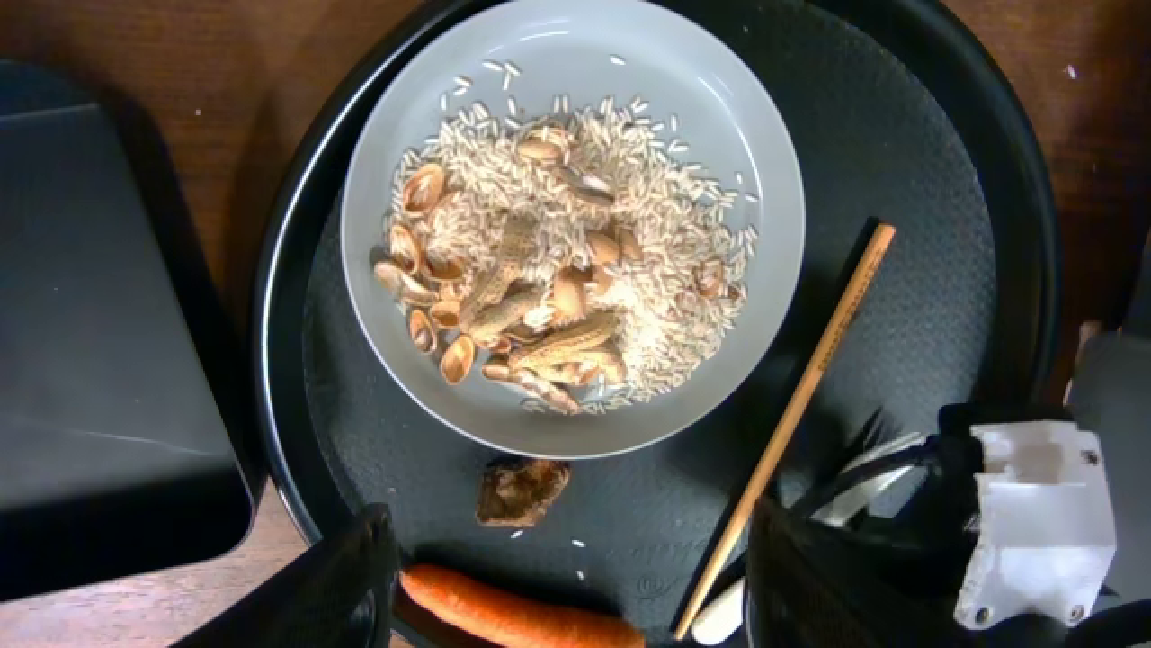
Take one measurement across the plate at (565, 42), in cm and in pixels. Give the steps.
True span ≈ 18.6 cm
Edges: (340, 229), (803, 229)
Span in pixels = 803 − 340 = 463 px
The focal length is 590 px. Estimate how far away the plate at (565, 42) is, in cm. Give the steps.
Depth = focal length × true span ÷ span in pixels = 590 × 18.6 ÷ 463 = 23.7 cm
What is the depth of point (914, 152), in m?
0.26
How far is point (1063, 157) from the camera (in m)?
0.27
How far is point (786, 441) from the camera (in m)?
0.29
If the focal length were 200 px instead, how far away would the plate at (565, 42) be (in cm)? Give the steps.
Depth = focal length × true span ÷ span in pixels = 200 × 18.6 ÷ 463 = 8.0 cm
